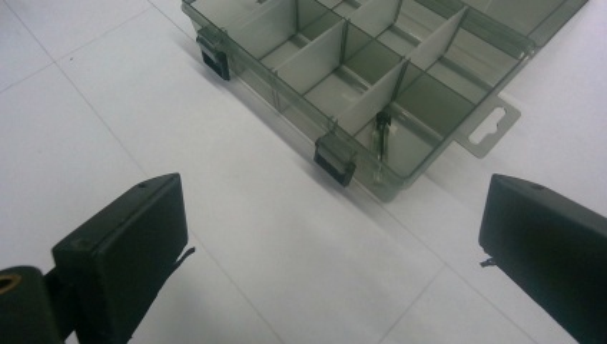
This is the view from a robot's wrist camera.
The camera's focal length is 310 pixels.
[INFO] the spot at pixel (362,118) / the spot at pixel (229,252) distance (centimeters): 11.5
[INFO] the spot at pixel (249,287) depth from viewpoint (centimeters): 17.1
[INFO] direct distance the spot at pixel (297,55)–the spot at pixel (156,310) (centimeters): 16.4
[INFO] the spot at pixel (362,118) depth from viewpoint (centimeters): 19.6
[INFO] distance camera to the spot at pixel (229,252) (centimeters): 18.0
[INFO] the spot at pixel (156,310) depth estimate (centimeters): 16.7
